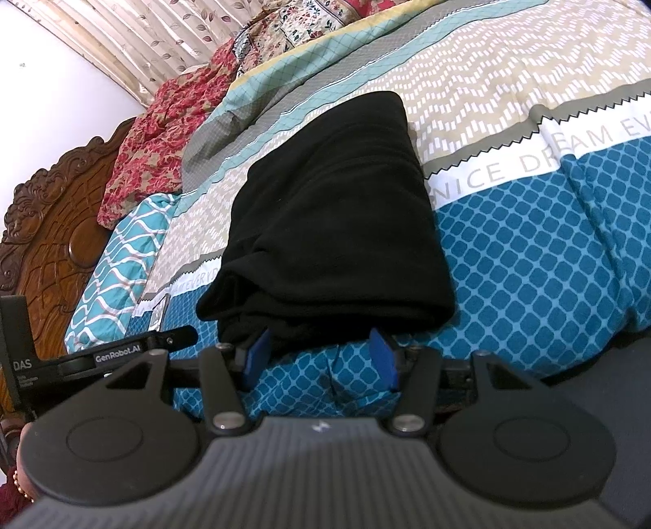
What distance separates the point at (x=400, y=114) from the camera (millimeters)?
239mm

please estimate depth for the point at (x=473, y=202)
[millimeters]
187mm

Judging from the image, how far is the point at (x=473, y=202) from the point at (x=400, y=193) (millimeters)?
57mm

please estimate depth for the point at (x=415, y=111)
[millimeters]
301mm

